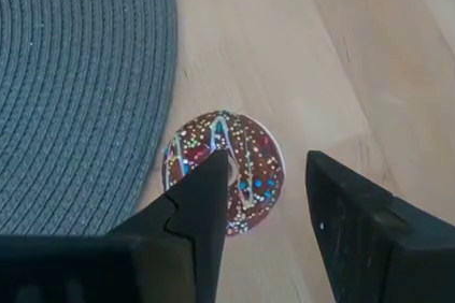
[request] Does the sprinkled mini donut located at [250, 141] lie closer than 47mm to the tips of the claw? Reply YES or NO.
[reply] YES
